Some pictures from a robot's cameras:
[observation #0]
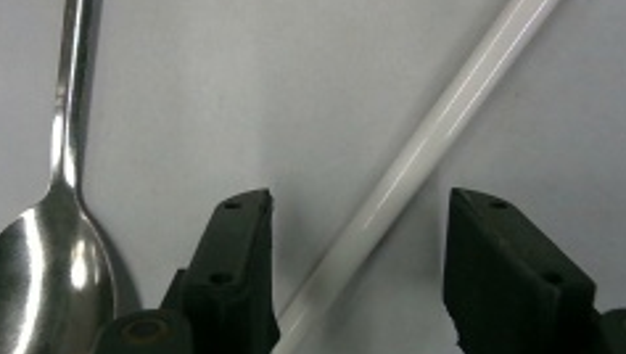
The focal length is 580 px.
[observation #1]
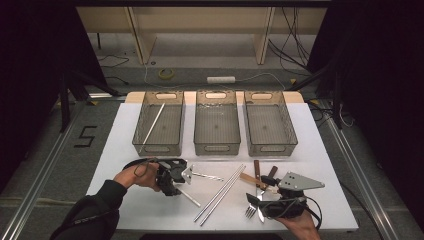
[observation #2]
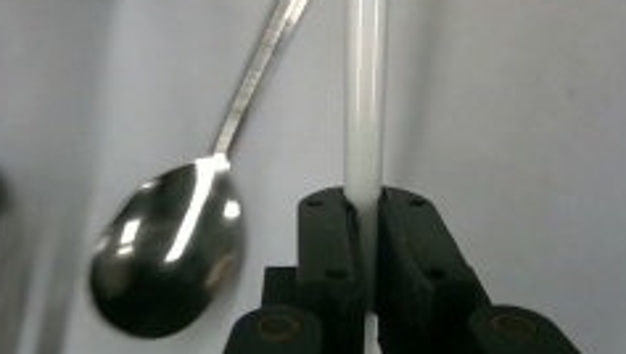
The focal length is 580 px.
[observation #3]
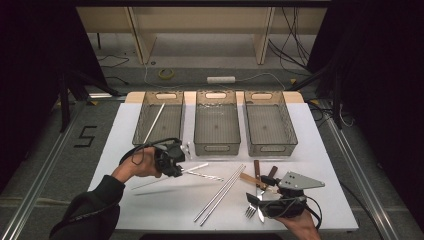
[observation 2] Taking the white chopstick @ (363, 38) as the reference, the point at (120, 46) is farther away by 8.2 cm.
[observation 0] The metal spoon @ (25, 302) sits 11.3 cm from the camera.
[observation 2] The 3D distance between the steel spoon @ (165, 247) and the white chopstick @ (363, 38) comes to 8.9 cm.
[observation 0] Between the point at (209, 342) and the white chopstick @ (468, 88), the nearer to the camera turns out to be the point at (209, 342).
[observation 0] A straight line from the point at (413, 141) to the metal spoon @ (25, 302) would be 8.3 cm long.
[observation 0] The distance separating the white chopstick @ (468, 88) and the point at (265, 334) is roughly 6.1 cm.
